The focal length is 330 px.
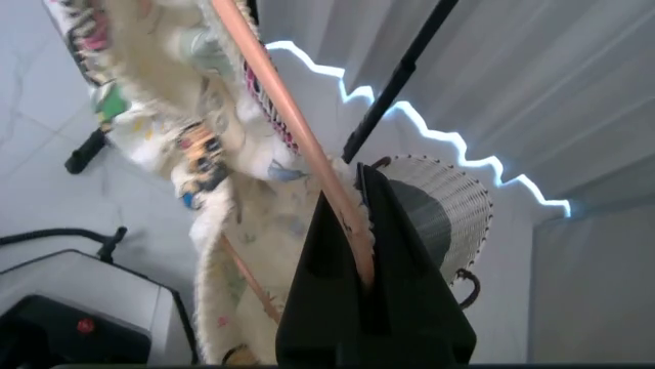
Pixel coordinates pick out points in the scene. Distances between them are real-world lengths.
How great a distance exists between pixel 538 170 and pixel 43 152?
1.834 m

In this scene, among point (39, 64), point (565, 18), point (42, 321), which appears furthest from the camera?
point (39, 64)

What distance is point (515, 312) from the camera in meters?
1.215

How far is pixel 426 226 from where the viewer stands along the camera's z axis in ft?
3.321

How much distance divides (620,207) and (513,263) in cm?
41.4

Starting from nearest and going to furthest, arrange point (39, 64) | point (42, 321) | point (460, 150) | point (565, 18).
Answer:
point (42, 321) < point (565, 18) < point (39, 64) < point (460, 150)

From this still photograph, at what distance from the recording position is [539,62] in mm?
1057

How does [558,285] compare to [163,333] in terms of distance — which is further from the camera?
[558,285]

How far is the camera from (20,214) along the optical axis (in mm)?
925

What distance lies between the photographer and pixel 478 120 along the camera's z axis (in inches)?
52.47

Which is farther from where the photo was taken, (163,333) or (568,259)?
(568,259)

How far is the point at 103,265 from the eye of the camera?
72.0 centimetres

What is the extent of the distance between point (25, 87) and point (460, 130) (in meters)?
1.602

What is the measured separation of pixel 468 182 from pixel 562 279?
705 mm

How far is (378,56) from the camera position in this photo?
1283 millimetres

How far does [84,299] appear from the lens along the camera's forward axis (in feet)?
2.242

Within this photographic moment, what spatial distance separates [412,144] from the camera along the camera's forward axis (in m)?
1.421

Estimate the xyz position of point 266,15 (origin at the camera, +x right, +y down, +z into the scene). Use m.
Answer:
(-0.234, -0.665, 1.296)

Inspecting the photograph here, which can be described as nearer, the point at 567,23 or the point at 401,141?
the point at 567,23

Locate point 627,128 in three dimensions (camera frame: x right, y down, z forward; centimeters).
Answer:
(102.2, -18.9, 110.2)

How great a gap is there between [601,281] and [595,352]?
230 millimetres

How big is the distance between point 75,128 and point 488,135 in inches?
60.10

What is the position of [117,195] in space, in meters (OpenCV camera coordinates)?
(-0.651, 0.033, 1.020)
